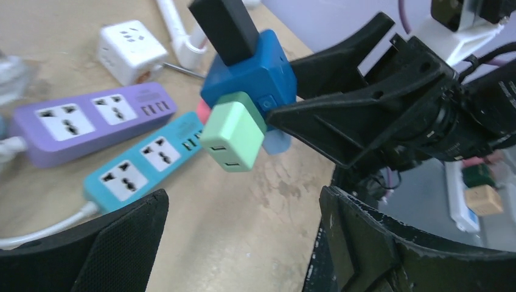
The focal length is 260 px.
**Question:** If a visual-servo error is the purple power strip at [91, 121]'s pixel position minus the green plug at [233, 135]'s, does the x part of that error point right or left?
[A] right
[B] left
**Answer:** B

**Question:** Would the green plug at [233, 135] need a longer hook than the purple power strip at [91, 121] to pull it in to the camera?
[A] yes
[B] no
**Answer:** B

**Question:** Which arrow key, right or left, moves a cursor on this image from the green plug at [233, 135] toward the purple power strip at [91, 121]?
[A] left
[B] right
**Answer:** A

